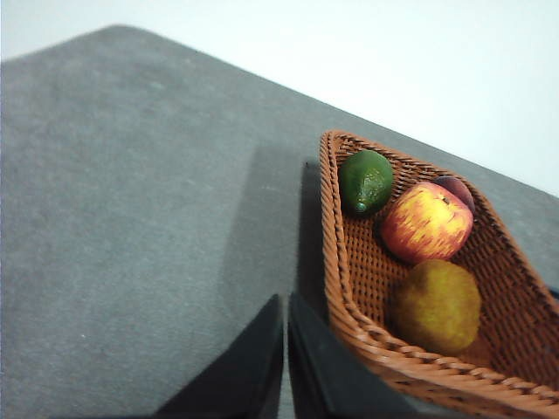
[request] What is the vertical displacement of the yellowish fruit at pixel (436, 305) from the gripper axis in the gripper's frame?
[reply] 8.0 centimetres down
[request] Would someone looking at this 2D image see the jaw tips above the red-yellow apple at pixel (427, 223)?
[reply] no
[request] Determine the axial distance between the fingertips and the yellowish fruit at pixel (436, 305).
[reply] 11.8 centimetres
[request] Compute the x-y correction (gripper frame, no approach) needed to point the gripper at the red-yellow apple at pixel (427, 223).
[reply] 11.6 centimetres right, 5.5 centimetres down
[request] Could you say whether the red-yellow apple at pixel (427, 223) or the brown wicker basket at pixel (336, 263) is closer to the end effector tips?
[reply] the brown wicker basket
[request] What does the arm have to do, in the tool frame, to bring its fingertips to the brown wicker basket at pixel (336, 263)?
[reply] 3.0 centimetres right, 4.6 centimetres down, 11.3 centimetres forward
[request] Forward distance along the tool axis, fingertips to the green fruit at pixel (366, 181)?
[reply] 25.2 centimetres
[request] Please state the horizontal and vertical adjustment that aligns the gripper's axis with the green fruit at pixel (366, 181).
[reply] 7.4 centimetres right, 3.4 centimetres down
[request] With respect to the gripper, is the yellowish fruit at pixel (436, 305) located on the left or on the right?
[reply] right
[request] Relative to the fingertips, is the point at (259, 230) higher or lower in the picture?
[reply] higher
